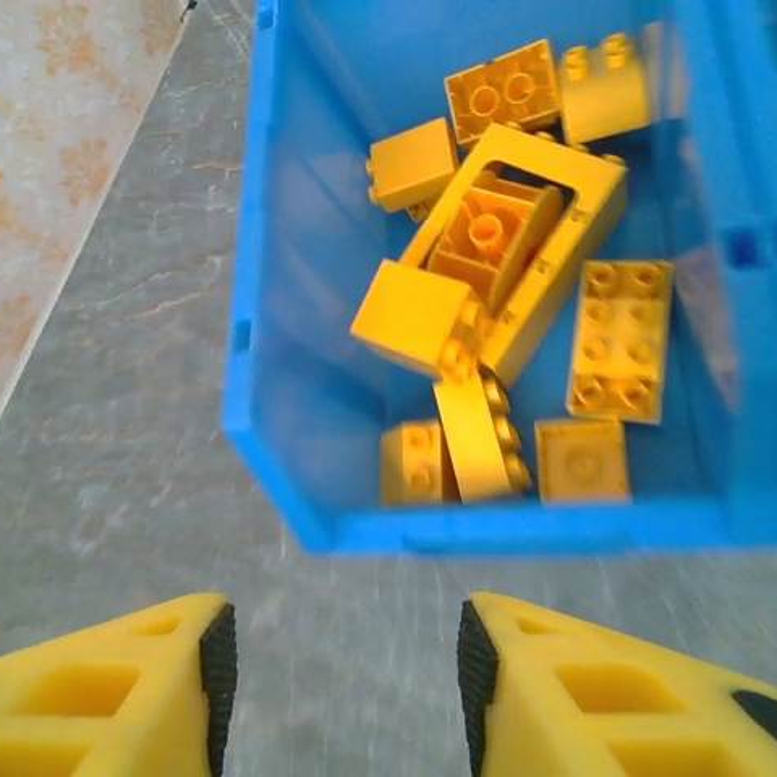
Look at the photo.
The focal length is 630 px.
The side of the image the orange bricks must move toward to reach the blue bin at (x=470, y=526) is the left.
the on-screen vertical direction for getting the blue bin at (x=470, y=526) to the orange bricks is up
